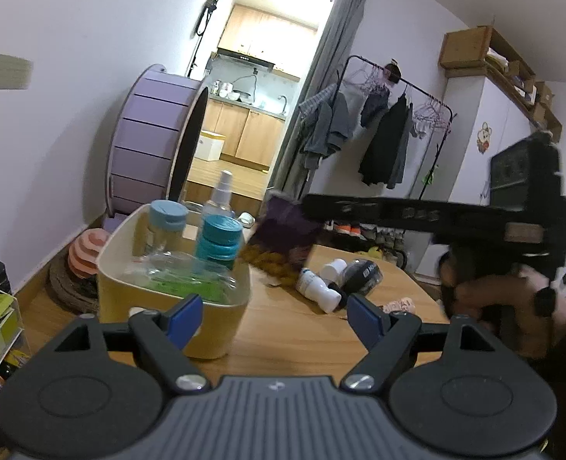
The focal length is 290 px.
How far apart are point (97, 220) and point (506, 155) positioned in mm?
1591

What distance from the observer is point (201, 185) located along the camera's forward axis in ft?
7.253

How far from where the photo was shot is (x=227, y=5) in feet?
8.667

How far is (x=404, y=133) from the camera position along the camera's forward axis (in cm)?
183.5

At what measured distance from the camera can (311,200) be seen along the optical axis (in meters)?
0.202

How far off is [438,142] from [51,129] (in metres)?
2.618

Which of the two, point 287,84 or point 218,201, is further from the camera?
point 287,84

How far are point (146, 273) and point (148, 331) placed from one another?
0.611ft

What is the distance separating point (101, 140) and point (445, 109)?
2.494 meters

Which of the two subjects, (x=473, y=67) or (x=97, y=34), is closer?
(x=97, y=34)

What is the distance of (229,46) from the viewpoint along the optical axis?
10.768 ft

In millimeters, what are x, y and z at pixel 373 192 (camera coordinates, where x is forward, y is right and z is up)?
(2397, 784, 325)

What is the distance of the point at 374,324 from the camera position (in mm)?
106

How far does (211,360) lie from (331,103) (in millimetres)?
1964

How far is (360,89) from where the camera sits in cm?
202.3

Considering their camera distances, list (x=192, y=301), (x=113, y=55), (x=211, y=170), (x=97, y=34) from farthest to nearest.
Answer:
(x=211, y=170), (x=113, y=55), (x=97, y=34), (x=192, y=301)

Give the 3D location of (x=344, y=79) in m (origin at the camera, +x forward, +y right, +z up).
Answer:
(1.953, 0.476, 1.147)

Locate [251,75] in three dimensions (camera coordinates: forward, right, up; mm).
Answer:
(3716, -448, 2224)

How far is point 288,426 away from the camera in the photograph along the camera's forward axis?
4.7 centimetres

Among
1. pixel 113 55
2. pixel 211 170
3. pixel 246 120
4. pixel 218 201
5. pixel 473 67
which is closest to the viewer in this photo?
pixel 218 201

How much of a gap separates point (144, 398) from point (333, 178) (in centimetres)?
234.5

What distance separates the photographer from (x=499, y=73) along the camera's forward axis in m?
1.598

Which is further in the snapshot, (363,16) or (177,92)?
(363,16)
